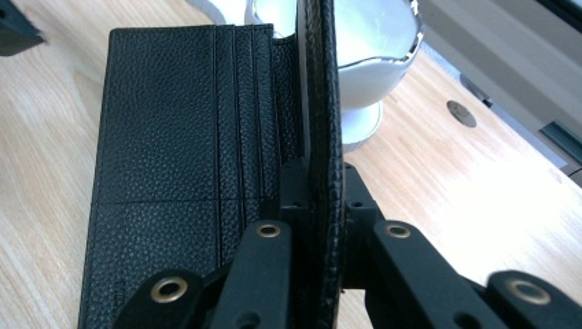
### Depth check: which is nearer the camera, the point at x=541, y=119 or the point at x=19, y=87?
The point at x=19, y=87.

### Could you check if the point at x=212, y=26 is closer to the camera than 80 millimetres? Yes or no?
No.

### How far away from the viewer does the point at x=30, y=108 sit? Use mm.
174 millimetres.

### What distance is the point at x=298, y=124 from the camera at? Use mm.
143 millimetres.

### what is distance of the point at x=398, y=28 to the camera
Use mm.
232 millimetres.

### If you stretched a string from the point at x=19, y=87 straight to the point at x=212, y=26, how long would it be? Use mm.
126 millimetres.

